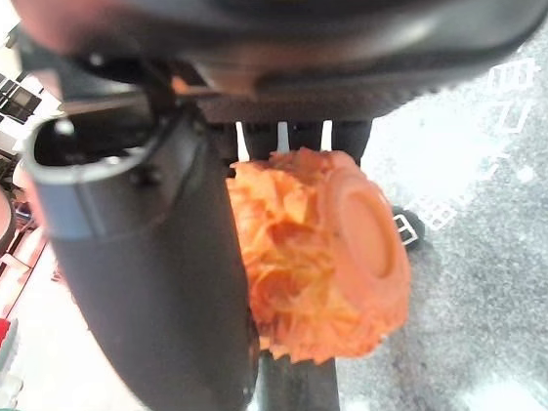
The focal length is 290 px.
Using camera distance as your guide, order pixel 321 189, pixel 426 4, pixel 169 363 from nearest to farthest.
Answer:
pixel 426 4, pixel 169 363, pixel 321 189

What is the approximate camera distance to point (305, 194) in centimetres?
8.8

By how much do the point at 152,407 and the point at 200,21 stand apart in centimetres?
8.5

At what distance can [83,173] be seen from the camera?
4.6cm

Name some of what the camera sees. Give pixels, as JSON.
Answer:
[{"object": "orange fruit", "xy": [319, 254]}]

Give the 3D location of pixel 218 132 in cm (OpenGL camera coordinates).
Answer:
(-2.0, 2.7, -10.7)

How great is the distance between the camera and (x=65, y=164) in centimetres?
5.3

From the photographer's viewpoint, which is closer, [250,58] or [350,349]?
[250,58]

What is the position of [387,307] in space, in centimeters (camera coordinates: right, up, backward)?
(3.6, -3.2, -9.3)

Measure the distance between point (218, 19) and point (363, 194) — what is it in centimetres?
7.4

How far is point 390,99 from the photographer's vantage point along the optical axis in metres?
0.062

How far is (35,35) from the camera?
0.149ft

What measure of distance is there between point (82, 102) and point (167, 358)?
54 millimetres

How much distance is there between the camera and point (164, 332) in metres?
0.061

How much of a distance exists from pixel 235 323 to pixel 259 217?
0.031 metres

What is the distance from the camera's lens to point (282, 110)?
7.3 centimetres

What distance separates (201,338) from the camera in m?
0.067

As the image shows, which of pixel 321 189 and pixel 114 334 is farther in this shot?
pixel 321 189
